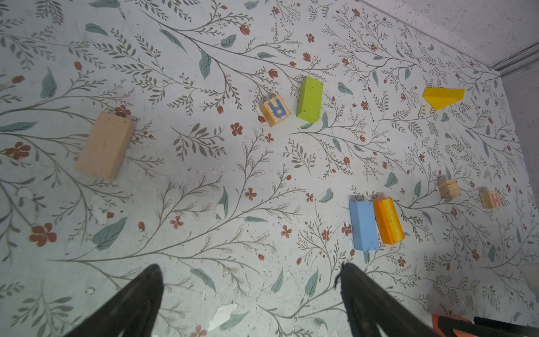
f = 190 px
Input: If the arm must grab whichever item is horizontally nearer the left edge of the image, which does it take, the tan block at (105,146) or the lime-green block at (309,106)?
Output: The tan block
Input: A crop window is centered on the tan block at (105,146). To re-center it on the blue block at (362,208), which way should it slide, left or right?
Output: Right
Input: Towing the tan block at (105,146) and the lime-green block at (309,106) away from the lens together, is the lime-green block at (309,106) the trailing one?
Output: No
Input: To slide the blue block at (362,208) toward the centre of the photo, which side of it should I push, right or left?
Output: Right
